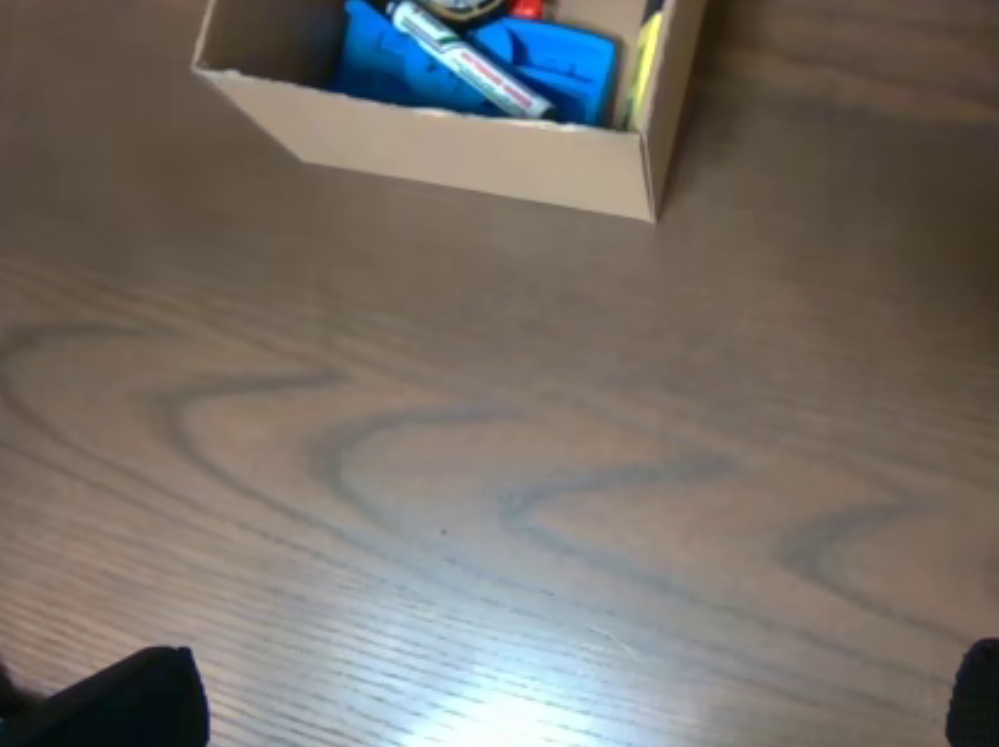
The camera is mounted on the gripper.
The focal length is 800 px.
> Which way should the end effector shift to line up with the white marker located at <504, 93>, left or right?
I'd say left.
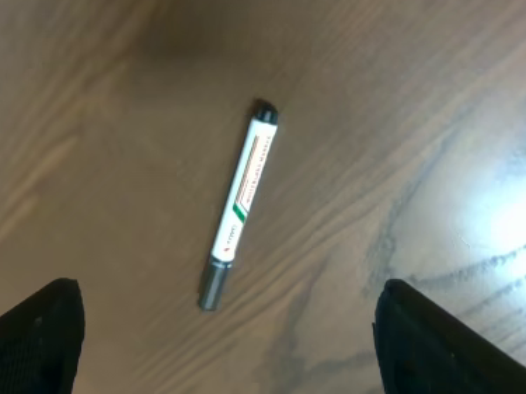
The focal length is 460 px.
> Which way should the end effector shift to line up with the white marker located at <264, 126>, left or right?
I'd say right.
